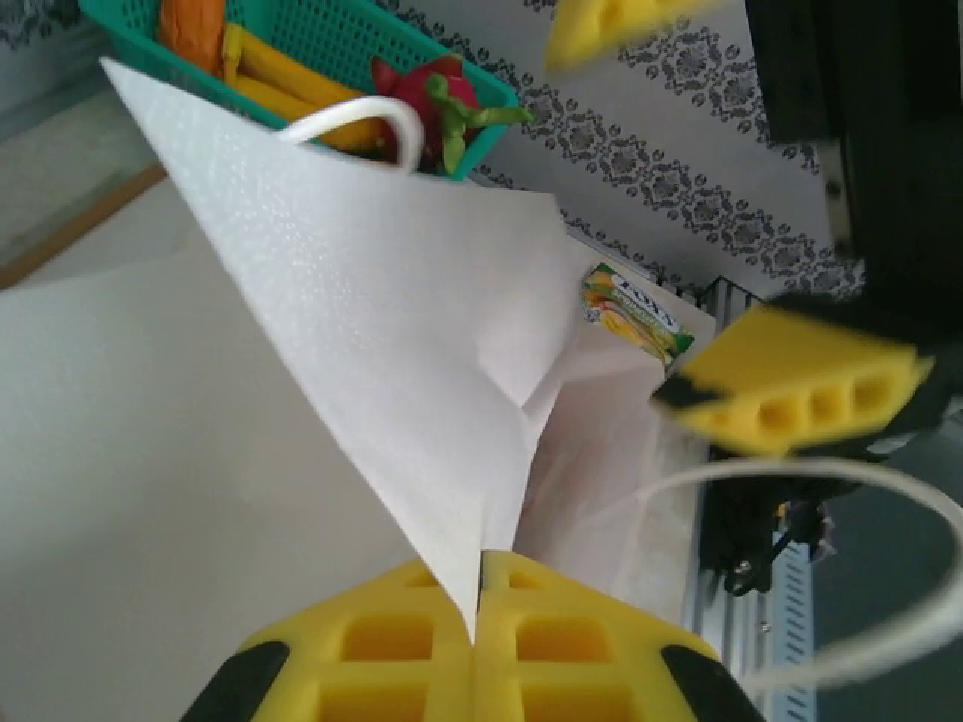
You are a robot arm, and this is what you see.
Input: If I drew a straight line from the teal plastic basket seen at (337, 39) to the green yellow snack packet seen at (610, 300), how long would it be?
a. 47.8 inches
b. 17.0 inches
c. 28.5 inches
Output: b
